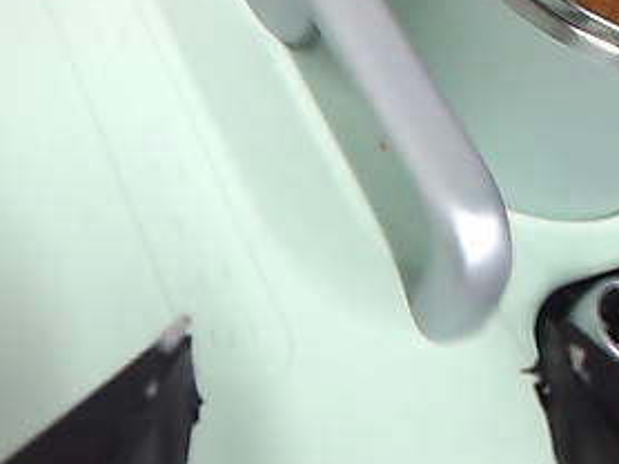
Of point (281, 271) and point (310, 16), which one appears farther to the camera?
point (310, 16)

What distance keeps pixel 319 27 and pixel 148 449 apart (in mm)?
213

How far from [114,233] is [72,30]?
0.239 feet

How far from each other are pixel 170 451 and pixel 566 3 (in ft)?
0.732

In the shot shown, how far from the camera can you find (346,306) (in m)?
0.286

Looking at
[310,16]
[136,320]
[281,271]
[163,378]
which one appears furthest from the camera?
[310,16]

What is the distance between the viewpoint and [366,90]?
0.933 feet

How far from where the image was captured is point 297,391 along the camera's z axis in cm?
26.9

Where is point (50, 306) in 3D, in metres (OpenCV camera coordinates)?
(-0.064, 0.018, 0.260)

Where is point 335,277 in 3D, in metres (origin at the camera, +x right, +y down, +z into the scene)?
(0.007, 0.013, 0.290)

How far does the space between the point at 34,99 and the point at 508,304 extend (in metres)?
0.166

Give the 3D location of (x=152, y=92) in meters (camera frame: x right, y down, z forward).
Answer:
(-0.047, -0.042, 0.306)

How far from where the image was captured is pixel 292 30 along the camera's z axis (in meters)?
0.323

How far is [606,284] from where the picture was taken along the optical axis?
1.098ft

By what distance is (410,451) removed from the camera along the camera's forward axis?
270mm

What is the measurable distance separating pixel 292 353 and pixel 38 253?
71mm

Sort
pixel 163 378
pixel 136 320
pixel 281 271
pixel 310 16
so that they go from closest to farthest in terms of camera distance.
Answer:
1. pixel 163 378
2. pixel 136 320
3. pixel 281 271
4. pixel 310 16

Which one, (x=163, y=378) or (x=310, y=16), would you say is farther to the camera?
(x=310, y=16)

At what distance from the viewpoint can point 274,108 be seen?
31.8 centimetres

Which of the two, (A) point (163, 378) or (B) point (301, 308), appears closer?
(A) point (163, 378)

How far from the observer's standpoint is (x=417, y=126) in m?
0.277

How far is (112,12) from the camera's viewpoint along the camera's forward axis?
0.319m

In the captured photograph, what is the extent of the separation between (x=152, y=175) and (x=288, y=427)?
0.265 ft
